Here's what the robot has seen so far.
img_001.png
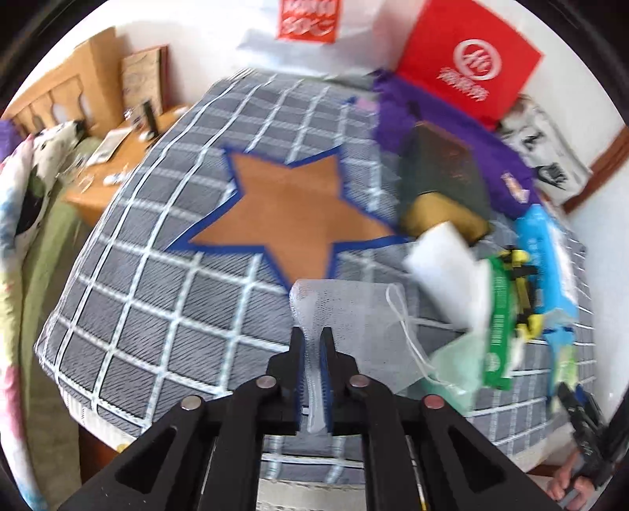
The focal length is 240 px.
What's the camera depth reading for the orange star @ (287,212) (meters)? 0.194m
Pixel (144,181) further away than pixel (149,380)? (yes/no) yes
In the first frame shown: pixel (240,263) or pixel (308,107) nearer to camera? pixel (240,263)
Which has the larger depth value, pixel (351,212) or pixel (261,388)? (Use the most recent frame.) pixel (351,212)
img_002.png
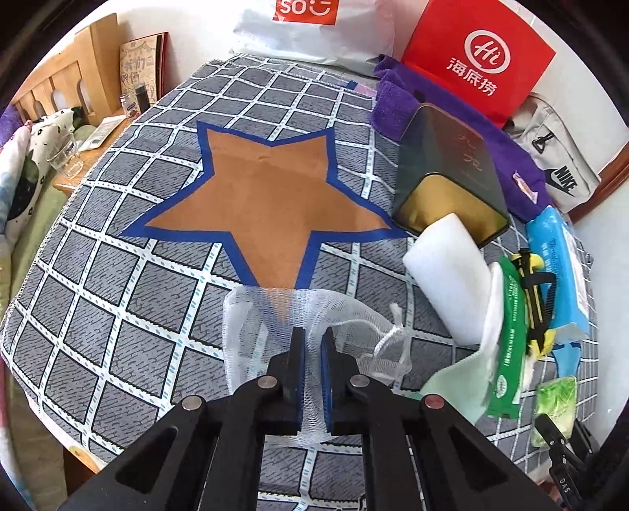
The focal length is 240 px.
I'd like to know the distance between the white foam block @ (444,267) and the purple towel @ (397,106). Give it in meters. 0.170m
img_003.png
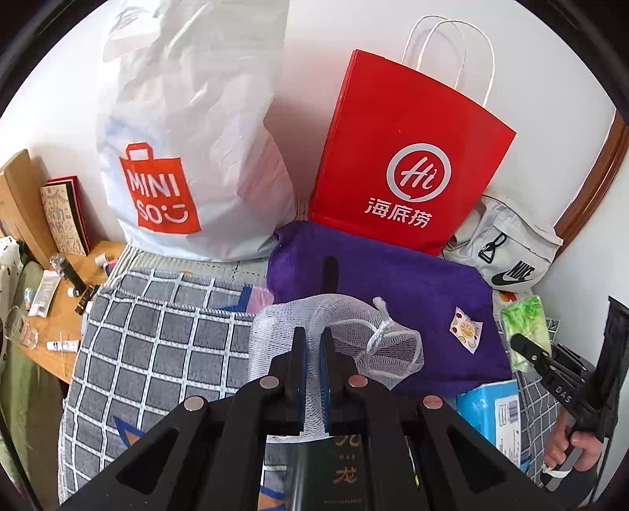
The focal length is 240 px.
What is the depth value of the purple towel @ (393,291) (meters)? 0.330m
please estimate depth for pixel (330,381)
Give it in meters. 0.080m
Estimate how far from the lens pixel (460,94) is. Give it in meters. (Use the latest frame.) 0.166m
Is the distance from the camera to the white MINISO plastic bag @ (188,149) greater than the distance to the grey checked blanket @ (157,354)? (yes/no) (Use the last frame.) no
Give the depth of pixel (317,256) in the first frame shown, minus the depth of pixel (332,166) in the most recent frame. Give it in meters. -0.078m
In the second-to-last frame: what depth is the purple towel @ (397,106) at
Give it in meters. 0.184m
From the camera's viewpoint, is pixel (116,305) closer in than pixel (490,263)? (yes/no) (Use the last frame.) yes
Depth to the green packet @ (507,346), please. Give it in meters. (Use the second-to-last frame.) 0.123m
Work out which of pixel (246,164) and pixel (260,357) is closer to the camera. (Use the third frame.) pixel (260,357)
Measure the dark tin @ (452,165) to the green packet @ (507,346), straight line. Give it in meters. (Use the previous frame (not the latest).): 0.130m
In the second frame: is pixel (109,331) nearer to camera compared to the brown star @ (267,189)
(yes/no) yes
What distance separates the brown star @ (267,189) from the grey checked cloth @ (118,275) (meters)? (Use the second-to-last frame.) 0.117m
